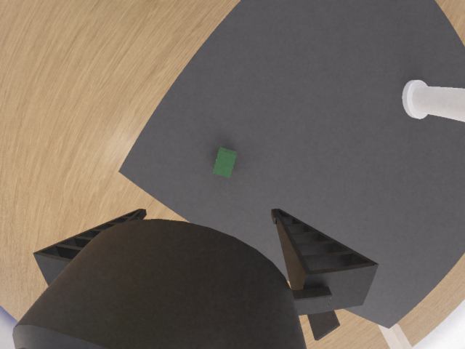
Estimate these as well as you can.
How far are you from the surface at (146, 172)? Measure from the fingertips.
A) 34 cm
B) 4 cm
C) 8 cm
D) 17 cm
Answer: A)
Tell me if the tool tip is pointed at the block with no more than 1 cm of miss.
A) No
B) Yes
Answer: A)
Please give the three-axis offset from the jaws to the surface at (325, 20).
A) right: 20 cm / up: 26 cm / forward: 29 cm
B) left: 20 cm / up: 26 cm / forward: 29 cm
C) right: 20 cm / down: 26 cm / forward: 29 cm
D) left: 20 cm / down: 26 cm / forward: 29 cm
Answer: A)
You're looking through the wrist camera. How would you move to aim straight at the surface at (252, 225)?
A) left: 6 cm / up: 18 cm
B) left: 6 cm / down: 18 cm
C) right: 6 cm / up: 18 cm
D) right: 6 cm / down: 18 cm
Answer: D)
